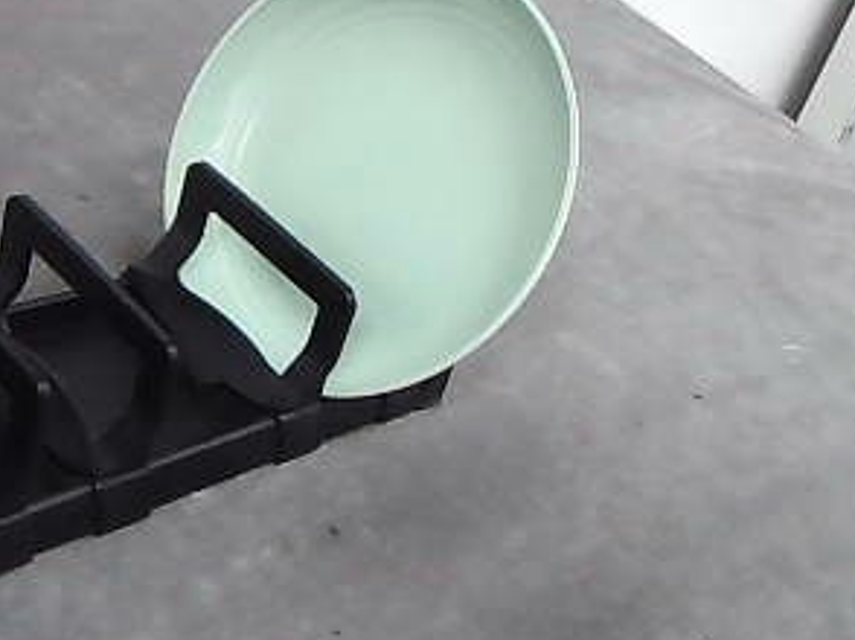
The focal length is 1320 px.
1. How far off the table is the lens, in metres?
0.380
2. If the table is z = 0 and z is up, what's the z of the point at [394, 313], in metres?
0.052
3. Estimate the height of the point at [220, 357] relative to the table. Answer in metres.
0.025
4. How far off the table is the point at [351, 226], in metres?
0.062
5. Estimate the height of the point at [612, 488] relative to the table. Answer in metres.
0.000
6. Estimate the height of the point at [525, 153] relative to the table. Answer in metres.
0.131
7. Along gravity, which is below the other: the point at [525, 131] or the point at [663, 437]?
point at [663, 437]
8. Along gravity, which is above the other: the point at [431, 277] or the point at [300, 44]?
point at [300, 44]
